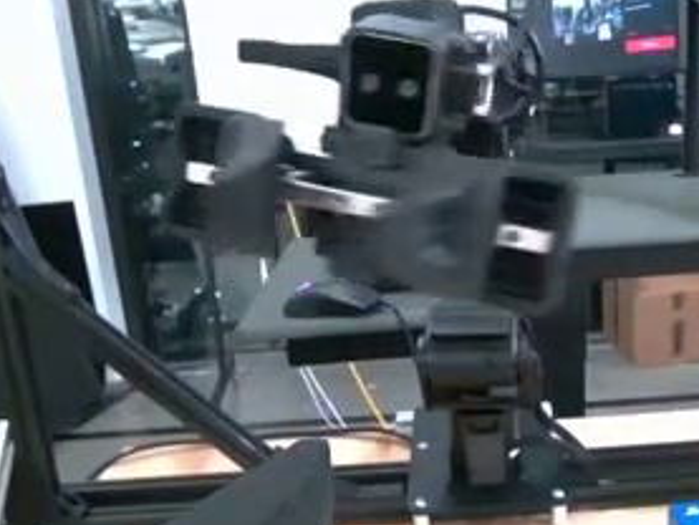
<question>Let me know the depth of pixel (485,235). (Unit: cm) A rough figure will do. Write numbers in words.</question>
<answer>Thirty-four centimetres.</answer>
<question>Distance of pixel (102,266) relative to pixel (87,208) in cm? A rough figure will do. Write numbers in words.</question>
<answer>Twenty-six centimetres.</answer>
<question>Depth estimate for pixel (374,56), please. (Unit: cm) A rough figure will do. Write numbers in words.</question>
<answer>Thirty-seven centimetres.</answer>
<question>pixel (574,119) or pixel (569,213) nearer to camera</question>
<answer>Pixel (569,213).</answer>
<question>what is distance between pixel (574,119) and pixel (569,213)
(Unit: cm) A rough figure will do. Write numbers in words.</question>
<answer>Three hundred sixteen centimetres.</answer>
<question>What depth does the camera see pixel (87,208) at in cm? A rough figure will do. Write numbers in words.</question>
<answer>Three hundred fifty-seven centimetres.</answer>
